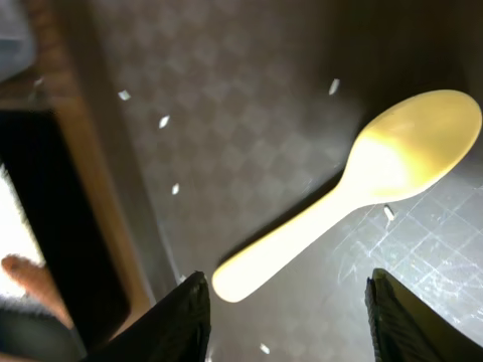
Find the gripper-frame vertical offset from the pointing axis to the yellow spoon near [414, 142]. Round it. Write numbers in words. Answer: Up three centimetres.
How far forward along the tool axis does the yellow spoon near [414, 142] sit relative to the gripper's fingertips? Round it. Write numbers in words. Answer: Five centimetres.
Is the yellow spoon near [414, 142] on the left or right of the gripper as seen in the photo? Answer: Right.
